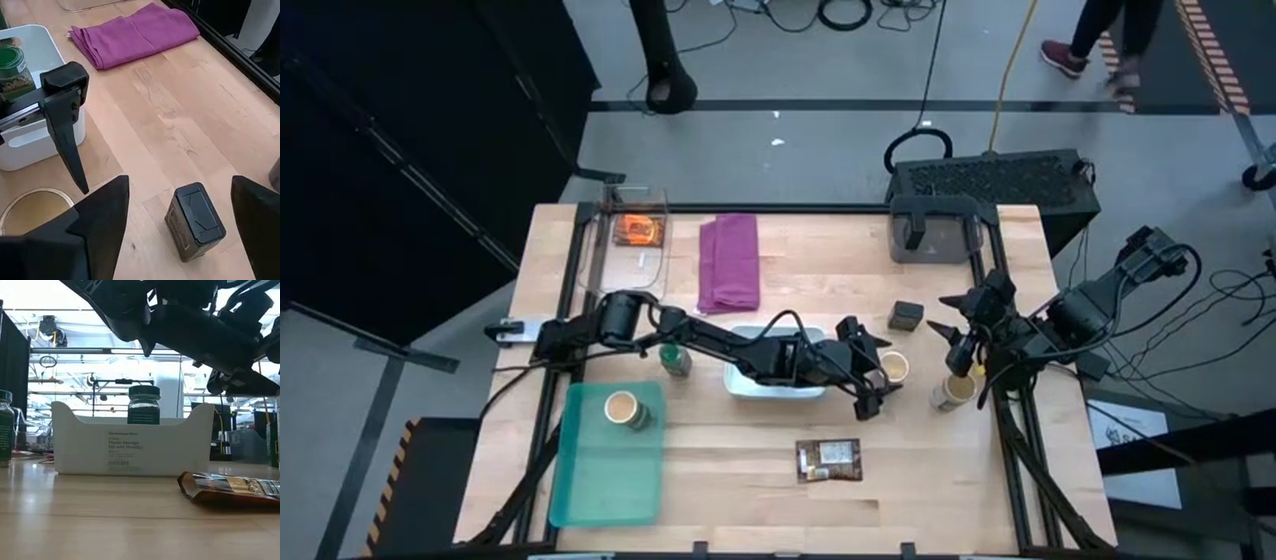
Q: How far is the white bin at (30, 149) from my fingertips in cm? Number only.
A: 26.0
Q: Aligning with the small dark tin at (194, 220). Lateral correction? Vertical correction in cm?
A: 2.5 right, then 9.4 down
